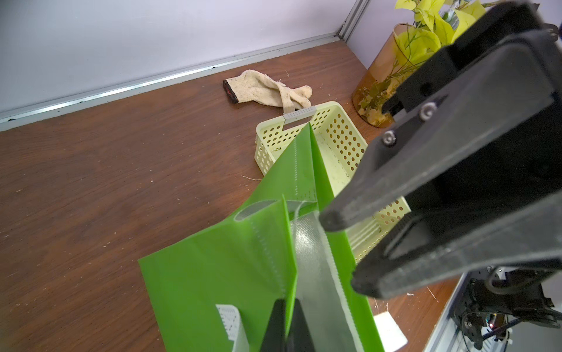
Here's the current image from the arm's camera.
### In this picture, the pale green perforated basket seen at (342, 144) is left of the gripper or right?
right

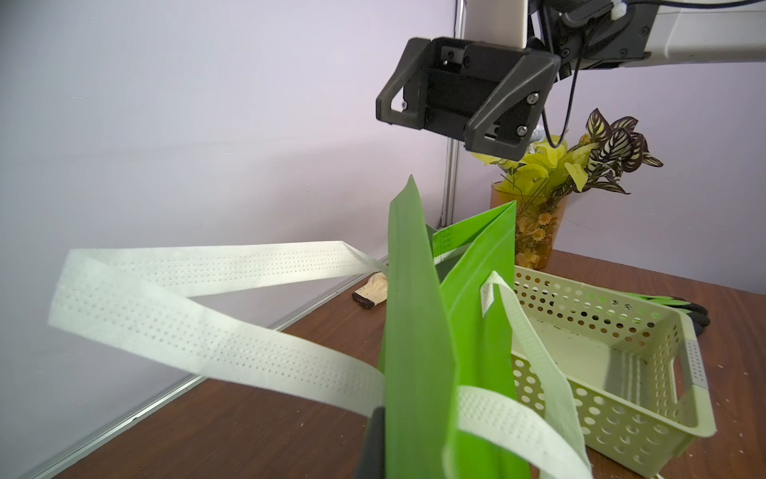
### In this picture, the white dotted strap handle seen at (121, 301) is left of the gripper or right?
left

